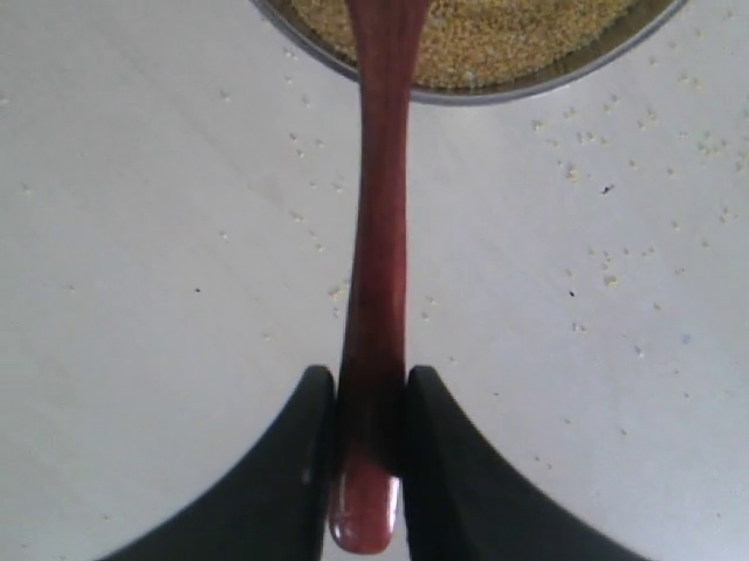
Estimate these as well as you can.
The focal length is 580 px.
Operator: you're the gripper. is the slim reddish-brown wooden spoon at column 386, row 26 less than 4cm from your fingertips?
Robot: Nope
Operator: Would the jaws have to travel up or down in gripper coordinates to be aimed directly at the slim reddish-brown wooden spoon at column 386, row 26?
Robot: Up
